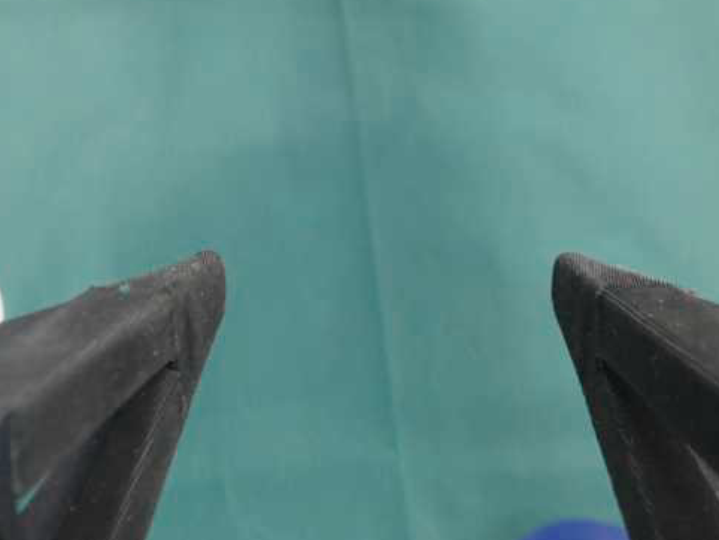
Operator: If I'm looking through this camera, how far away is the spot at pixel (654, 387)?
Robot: 0.118 m.
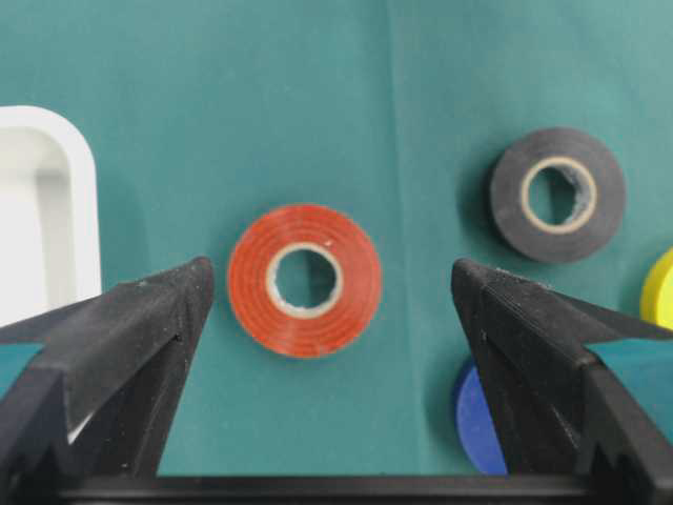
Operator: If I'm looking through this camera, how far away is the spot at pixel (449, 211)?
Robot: 0.346 m.
